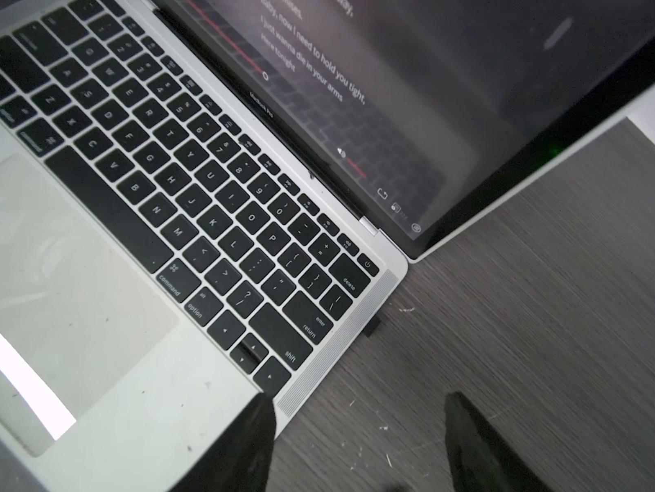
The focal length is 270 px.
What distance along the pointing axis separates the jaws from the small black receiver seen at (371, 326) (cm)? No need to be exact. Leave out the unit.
8
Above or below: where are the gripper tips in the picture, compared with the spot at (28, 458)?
above
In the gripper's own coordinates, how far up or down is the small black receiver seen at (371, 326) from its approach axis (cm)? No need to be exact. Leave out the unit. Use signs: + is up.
-4
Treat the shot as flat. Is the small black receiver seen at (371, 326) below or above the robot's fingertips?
above
